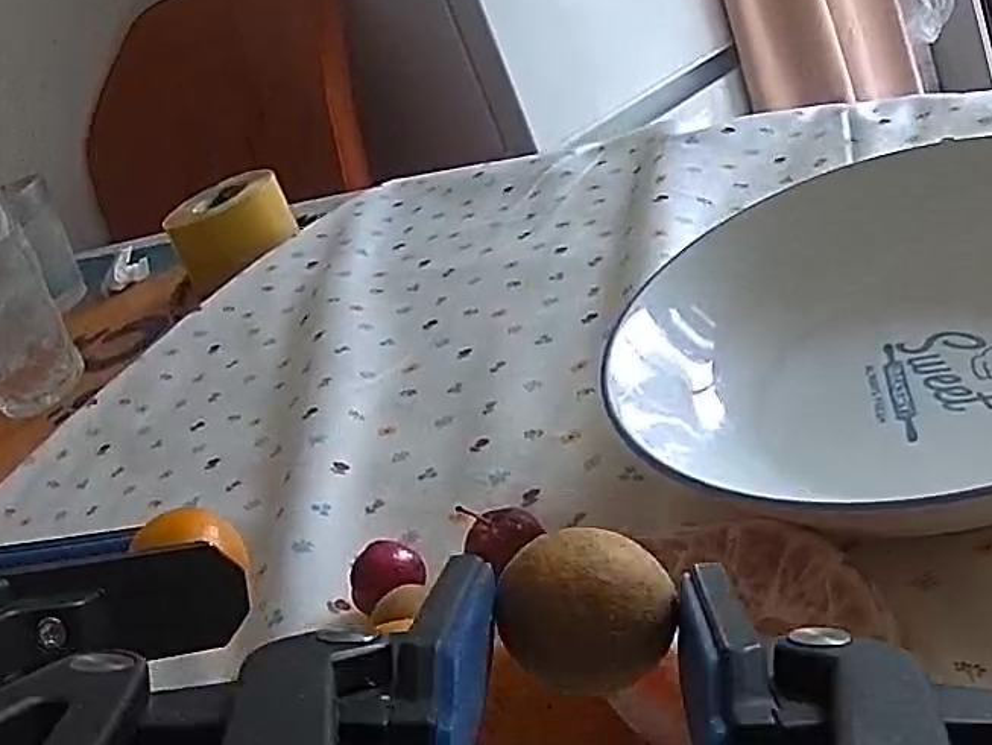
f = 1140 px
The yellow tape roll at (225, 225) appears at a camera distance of 67cm.
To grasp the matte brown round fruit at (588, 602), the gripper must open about 2cm.
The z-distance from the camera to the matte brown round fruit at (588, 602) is 13cm.
